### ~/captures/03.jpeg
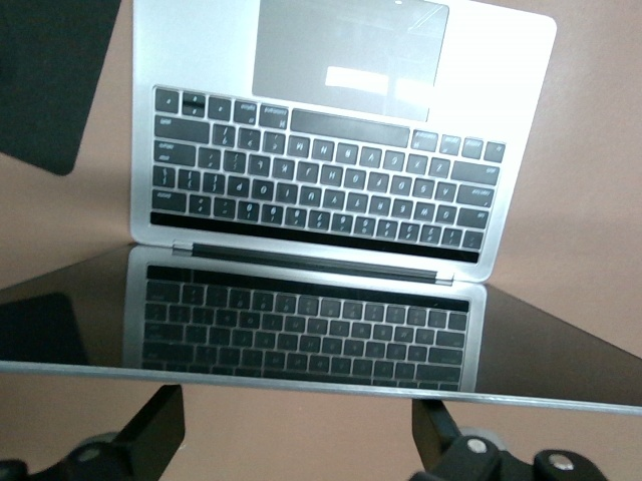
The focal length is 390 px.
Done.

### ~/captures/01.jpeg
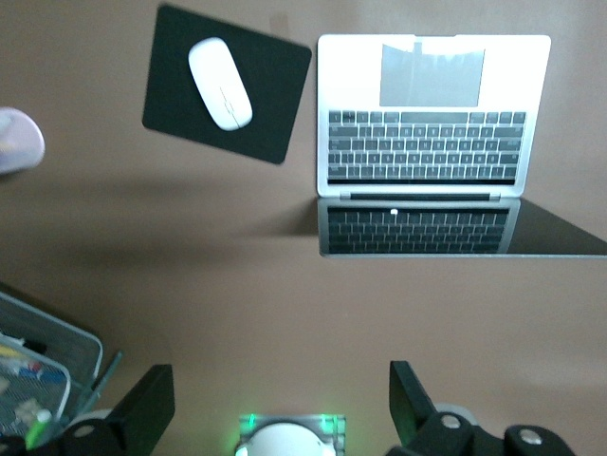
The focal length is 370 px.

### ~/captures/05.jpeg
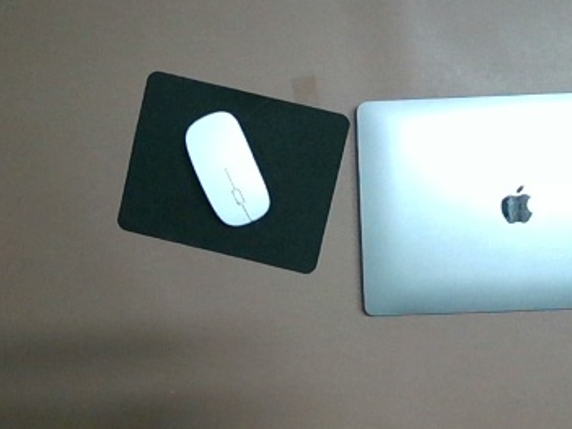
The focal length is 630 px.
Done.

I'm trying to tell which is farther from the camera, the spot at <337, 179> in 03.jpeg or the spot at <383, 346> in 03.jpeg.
spot at <337, 179> in 03.jpeg
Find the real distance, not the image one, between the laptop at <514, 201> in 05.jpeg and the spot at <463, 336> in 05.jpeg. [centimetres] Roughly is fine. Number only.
14
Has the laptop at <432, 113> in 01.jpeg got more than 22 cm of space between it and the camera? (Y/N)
Y
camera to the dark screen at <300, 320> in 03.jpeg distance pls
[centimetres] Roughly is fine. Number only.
21
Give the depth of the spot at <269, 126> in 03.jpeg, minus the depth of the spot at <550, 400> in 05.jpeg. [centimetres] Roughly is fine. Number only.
-32
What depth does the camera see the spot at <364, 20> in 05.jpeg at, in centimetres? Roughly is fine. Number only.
62
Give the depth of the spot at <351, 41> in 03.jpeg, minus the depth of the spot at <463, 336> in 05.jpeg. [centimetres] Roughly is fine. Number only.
-34
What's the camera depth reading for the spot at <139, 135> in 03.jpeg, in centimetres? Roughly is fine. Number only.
29
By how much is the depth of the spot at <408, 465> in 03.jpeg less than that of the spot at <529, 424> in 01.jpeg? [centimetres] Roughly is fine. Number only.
27
